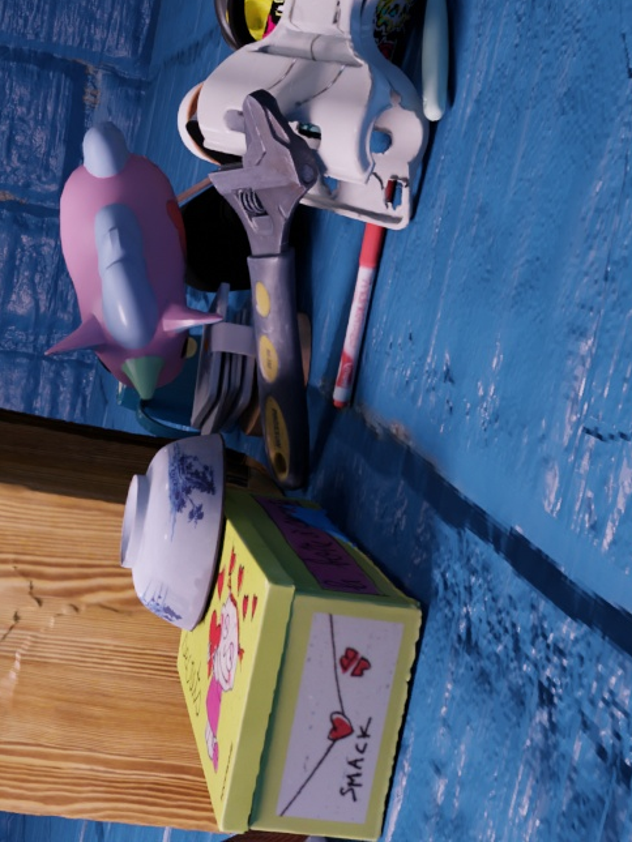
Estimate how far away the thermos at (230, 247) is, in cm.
94.6
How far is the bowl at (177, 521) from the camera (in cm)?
68.7
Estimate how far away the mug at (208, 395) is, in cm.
103.9
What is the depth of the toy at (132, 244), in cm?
86.6
